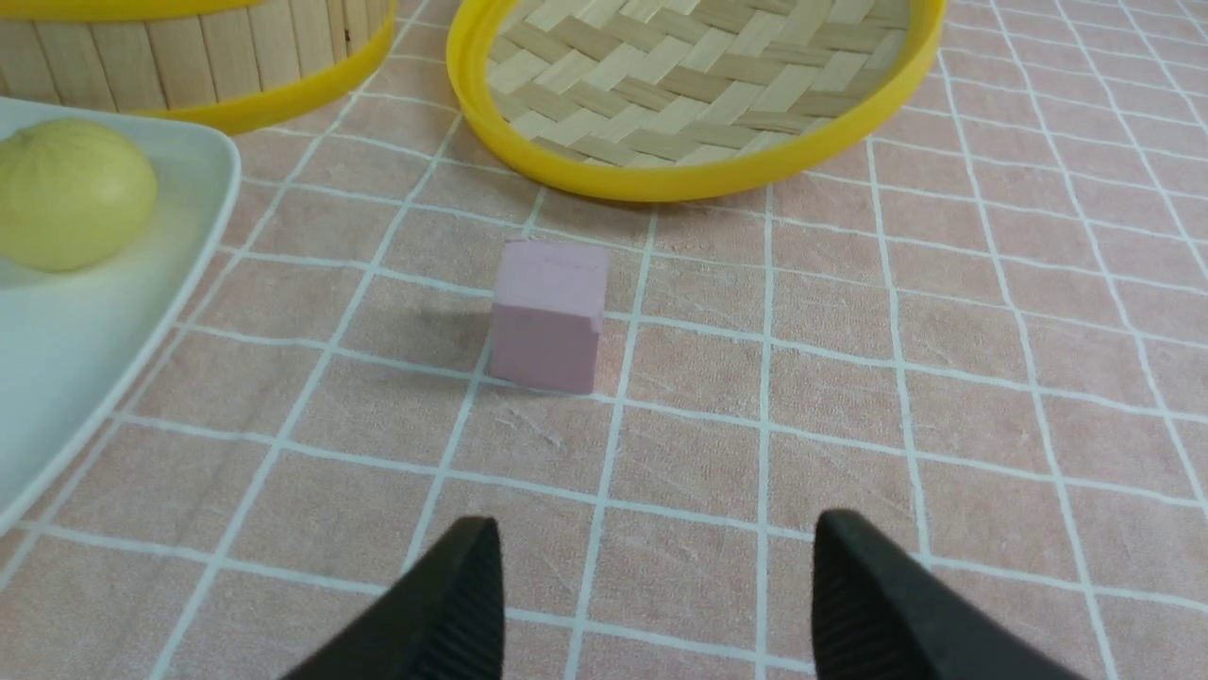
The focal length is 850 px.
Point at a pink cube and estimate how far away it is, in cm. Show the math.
Pixel: (547, 310)
Edges: (538, 388), (556, 244)
Span in pixels = sqrt((556 - 538)**2 + (388 - 244)**2) = 145 px
Physical span ~ 4.8 cm
Depth = focal length * physical span / span in pixels = 850 * 4.8 / 145 = 28.1 cm
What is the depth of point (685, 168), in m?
0.332
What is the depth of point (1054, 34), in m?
0.529
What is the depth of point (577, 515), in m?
0.249
